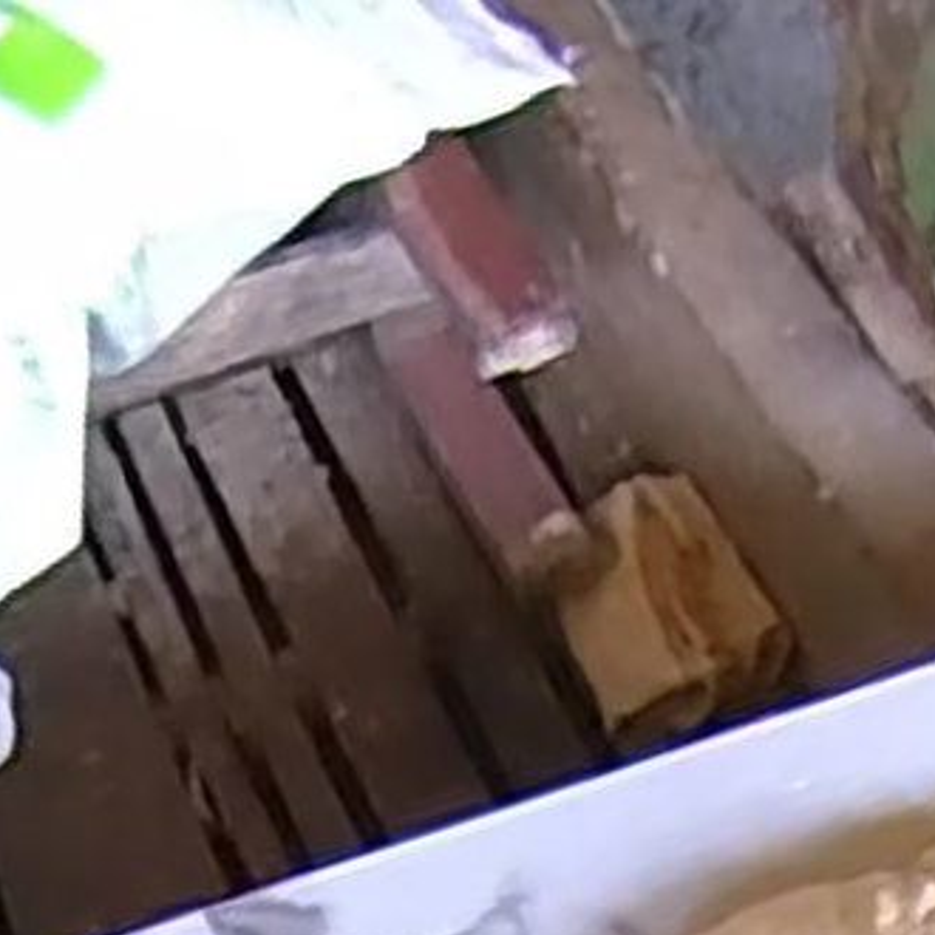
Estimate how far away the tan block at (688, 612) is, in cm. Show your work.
Opposite edges: (617, 482), (725, 712)
True span ≈ 14.7 cm
Span in the image = √((725 − 617)² + (712 − 482)²) = 254 px
Focal length ≈ 2260 px
Distance from the camera = focal length × true span / span in the image = 2260 × 14.7 / 254 = 130.8 cm
